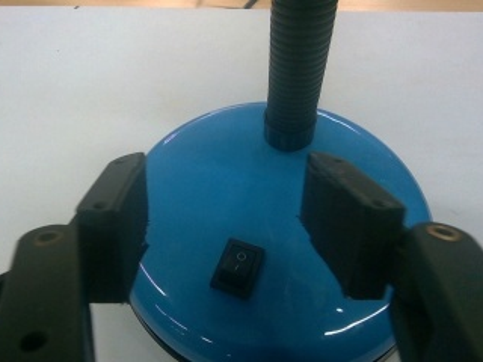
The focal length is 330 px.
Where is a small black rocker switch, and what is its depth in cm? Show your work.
Pixel: (236, 267)
Edge pixels: (229, 293), (248, 245)
Apparent size = √((248 - 229)² + (293 - 245)²) = 52 px
True size ≈ 2.0 cm
Depth = focal length × true size / apparent size = 330 × 2.0 / 52 = 12.7 cm
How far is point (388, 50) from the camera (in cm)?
23.3
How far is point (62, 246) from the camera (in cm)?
7.0
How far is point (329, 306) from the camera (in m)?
0.115
